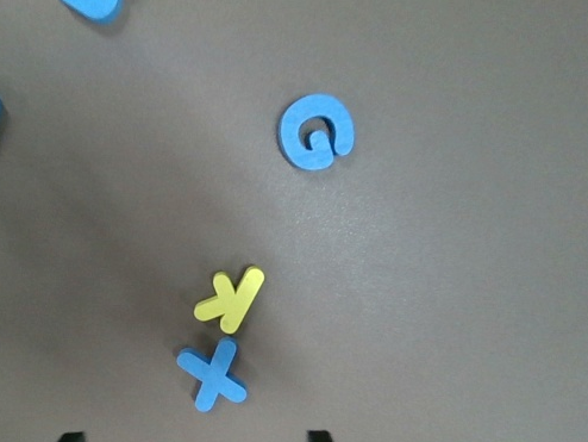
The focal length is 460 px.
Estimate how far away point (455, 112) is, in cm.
20.4
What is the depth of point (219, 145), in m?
0.206
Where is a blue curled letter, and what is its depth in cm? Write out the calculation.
Location: (311, 154)
Endpoints: (282, 148), (348, 115)
Size in the image = sqrt((348 - 282)**2 + (148 - 115)**2) = 74 px
Real size ~ 3.1 cm
Distance = focal length * real size / size in the image = 460 * 3.1 / 74 = 19.3 cm
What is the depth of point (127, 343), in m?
0.222
